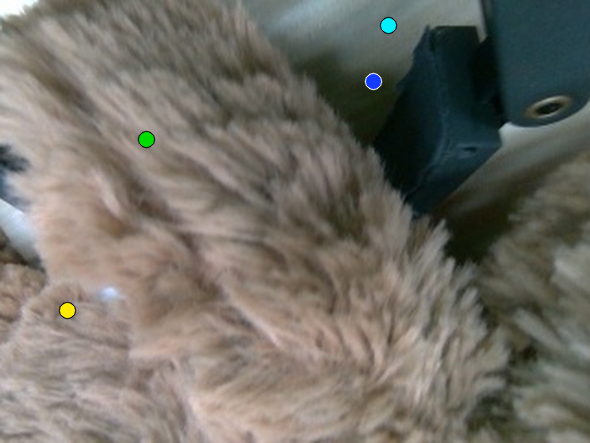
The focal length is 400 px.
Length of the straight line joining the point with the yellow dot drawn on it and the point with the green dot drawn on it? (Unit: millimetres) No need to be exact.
Approximately 51 millimetres.
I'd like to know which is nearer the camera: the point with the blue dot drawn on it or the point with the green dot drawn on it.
The point with the green dot drawn on it.
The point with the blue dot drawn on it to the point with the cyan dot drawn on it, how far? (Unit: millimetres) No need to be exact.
Approximately 13 millimetres.
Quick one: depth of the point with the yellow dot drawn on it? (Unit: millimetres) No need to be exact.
Approximately 81 millimetres.
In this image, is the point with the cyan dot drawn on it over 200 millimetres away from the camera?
No.
